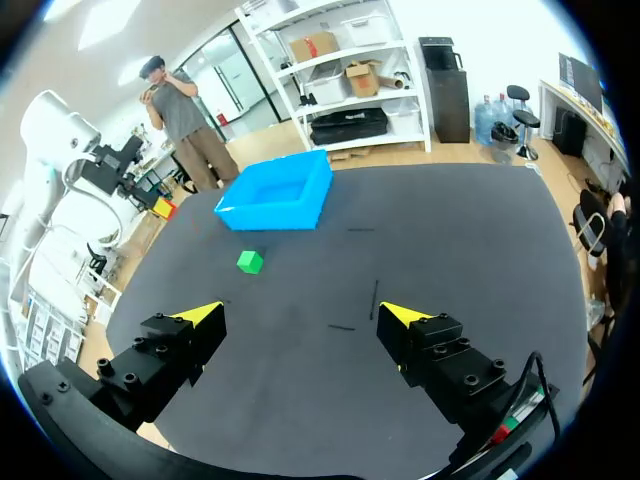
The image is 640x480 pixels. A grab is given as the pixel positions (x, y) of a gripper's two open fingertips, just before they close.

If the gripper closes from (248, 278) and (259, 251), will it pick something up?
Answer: Yes

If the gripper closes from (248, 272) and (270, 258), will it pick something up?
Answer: No

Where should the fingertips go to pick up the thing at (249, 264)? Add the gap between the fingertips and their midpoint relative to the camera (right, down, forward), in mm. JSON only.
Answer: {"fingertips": [[244, 282], [257, 248]], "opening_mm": 74, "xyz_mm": [-106, 58, 377]}

